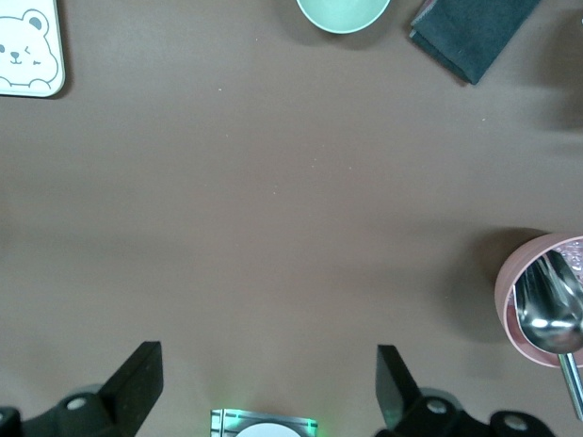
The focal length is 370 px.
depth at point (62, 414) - 10.1cm
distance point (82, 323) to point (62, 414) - 61.0cm
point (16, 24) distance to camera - 49.7cm
